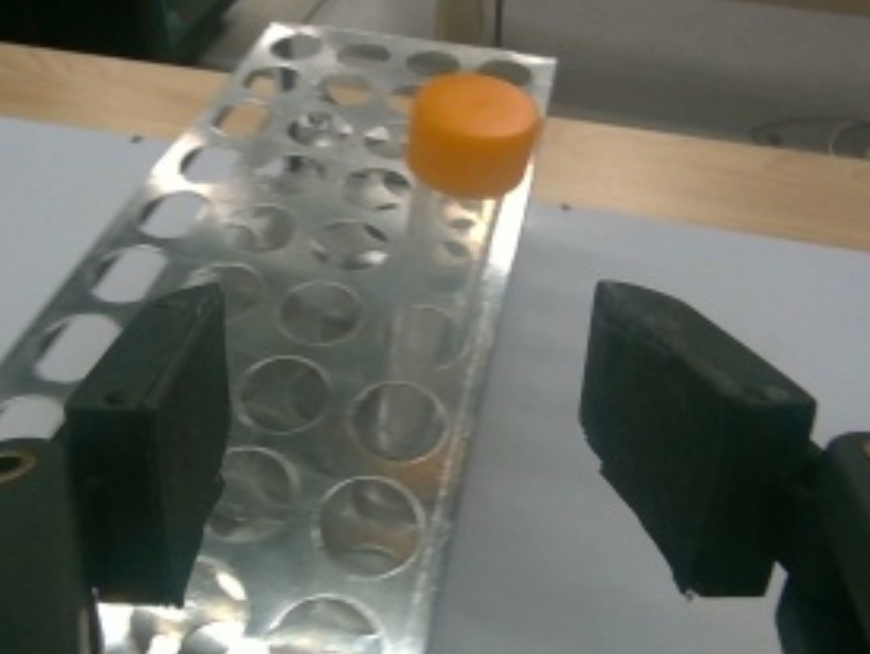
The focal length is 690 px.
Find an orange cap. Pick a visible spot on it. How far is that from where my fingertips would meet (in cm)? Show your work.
Where the fingertips would meet: pixel (412, 395), depth ≈ 11.2 cm
Orange cap: pixel (474, 112), depth ≈ 10.7 cm
Forward = object depth - fingertip depth = 10.7 - 11.2 = -0.5 cm
Right of the fingertips ≈ 0.9 cm
Down from the fingertips ≈ -4.4 cm
Total distance = √(forward² + right² + down²) = √((-0.5)² + 0.9² + (-4.4)²) = 4.5 cm
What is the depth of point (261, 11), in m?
1.97
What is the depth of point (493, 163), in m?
0.10
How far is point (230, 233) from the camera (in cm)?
17.2
